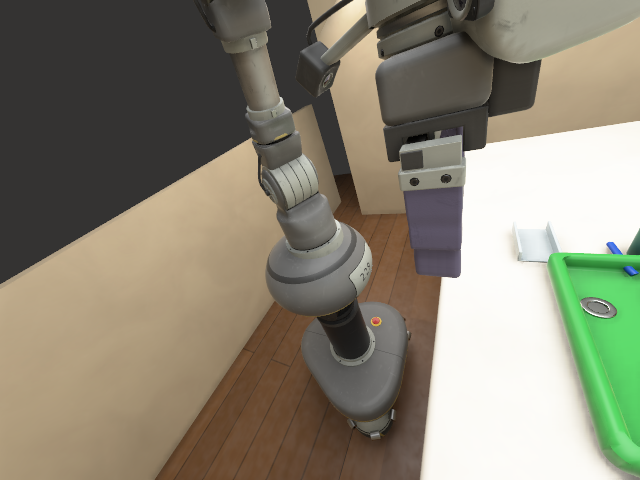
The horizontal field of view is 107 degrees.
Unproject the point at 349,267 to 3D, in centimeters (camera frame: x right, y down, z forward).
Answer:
(7.7, 7.2, 61.5)

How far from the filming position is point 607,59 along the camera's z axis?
3.633 feet

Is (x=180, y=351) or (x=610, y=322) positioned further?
(x=180, y=351)

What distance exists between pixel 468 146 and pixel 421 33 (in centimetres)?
5.8

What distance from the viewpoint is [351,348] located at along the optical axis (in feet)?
2.93

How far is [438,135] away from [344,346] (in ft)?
2.88

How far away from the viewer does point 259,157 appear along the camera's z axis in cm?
50.4

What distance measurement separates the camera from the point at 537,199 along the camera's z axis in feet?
2.26

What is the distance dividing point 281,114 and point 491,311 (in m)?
0.57

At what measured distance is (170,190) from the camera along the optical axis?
3.619 feet

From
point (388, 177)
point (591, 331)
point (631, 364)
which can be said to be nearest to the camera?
point (631, 364)

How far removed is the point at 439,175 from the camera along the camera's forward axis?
0.12 metres

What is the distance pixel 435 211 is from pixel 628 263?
1.953 ft

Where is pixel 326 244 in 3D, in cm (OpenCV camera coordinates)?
(1.7, 1.2, 60.7)

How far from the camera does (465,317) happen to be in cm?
48.8

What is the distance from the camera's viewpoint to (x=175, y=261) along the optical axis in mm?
1131

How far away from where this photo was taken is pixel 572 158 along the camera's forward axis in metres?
0.79

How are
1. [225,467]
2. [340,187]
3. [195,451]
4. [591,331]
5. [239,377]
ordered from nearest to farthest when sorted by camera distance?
1. [591,331]
2. [225,467]
3. [195,451]
4. [239,377]
5. [340,187]

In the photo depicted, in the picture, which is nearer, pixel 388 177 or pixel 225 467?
pixel 225 467

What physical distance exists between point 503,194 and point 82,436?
5.570 ft

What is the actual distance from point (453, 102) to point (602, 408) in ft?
1.50

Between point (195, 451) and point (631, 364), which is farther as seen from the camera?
point (195, 451)

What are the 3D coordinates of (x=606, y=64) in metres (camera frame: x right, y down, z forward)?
(1.355, -0.830, 1.118)
